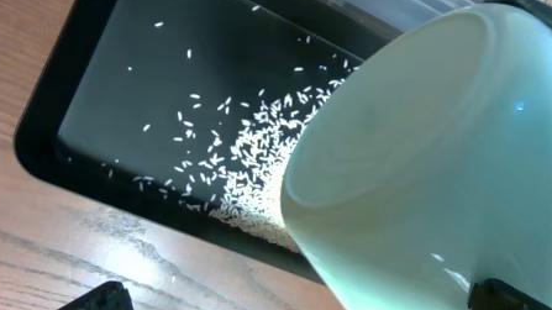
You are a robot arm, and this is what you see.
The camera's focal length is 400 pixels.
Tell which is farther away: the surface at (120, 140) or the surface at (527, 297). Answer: the surface at (120, 140)
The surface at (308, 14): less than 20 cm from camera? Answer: nope
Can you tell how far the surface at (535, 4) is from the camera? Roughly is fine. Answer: 12 cm
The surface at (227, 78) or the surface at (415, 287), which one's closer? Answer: the surface at (415, 287)
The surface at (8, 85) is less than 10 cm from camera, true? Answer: nope
